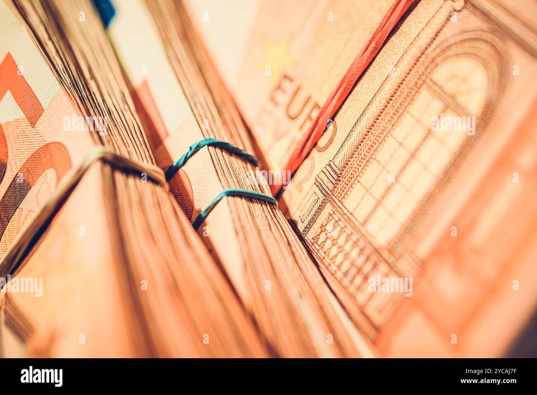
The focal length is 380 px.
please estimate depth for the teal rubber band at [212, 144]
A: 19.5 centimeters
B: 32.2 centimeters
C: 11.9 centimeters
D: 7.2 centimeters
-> D
